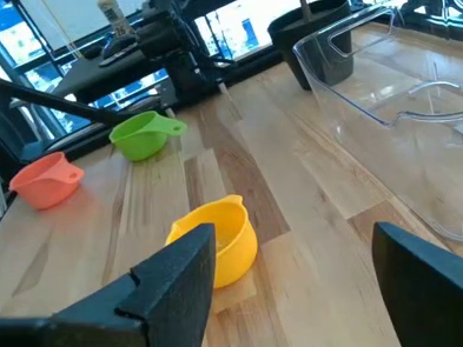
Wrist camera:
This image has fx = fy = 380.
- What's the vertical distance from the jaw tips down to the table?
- I'd estimate 0.141 m.
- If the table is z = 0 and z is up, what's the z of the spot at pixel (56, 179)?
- It's 0.035 m up.
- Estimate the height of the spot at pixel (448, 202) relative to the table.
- Its height is 0.000 m.
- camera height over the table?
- It's 0.215 m up.
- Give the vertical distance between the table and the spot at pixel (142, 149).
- Its height is 0.020 m.
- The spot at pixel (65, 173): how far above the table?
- Its height is 0.032 m.
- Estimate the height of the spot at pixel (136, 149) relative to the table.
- It's 0.023 m up.
